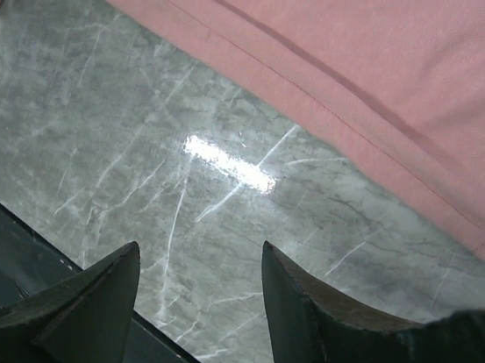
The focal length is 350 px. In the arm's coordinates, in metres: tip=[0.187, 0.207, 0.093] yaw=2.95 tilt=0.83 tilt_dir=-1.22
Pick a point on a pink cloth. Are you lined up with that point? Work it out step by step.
Pink cloth: pixel (381, 76)
Where the gripper would land, going straight down: (268, 215)
Gap right in the picture: about 0.059 m
Gap up in the picture: about 0.080 m
Picture right, in the arm's axes = (cos(yaw), sin(yaw)) = (cos(2.95), sin(2.95)) = (-0.982, 0.190)
Picture up, in the arm's axes = (-sin(yaw), cos(yaw)) = (-0.190, -0.982)
Move = gap right * picture right + gap up * picture up = 0.059 * (-0.982, 0.190) + 0.080 * (-0.190, -0.982) = (-0.073, -0.067) m
Goal = tip + move = (0.187, 0.207) + (-0.073, -0.067) = (0.114, 0.140) m
Length of the move = sqrt((-0.073)^2 + (-0.067)^2) = 0.099 m
Lined up (within 0.02 m)? 0.099 >= 0.02, so no
